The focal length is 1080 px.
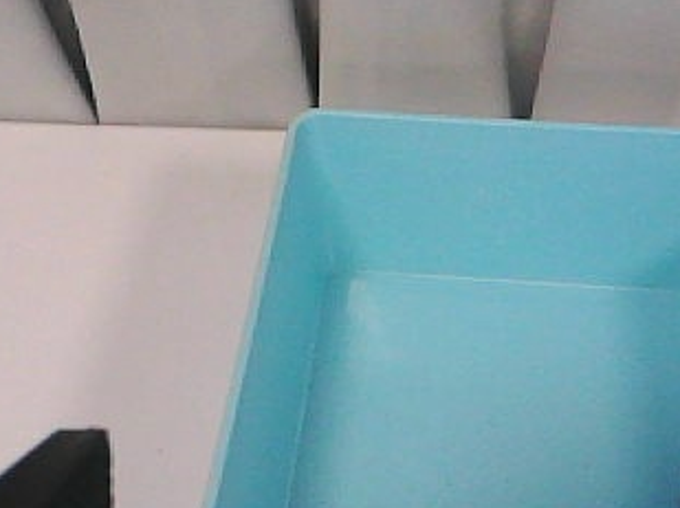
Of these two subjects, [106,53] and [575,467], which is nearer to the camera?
[575,467]

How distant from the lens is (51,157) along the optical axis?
610 millimetres

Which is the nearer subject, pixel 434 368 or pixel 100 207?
pixel 434 368

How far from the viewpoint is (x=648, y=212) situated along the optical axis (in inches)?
19.20

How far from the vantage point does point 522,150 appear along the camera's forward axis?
46.6cm

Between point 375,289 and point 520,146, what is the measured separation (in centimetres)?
11.2

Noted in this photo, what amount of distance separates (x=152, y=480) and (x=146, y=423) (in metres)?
0.03

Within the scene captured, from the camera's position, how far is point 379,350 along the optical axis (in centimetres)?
51.0

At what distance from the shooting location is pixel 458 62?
577mm

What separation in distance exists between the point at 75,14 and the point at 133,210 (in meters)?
0.10

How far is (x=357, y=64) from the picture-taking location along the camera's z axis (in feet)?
1.88

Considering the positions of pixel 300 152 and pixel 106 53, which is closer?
pixel 300 152

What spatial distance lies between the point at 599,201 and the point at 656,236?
0.122ft

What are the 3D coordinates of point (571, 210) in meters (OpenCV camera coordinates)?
(0.106, -0.020, 0.492)

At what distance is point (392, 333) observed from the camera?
1.694ft

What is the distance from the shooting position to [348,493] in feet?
1.52

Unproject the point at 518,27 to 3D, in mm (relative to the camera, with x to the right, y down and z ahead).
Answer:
(95, -121, 575)
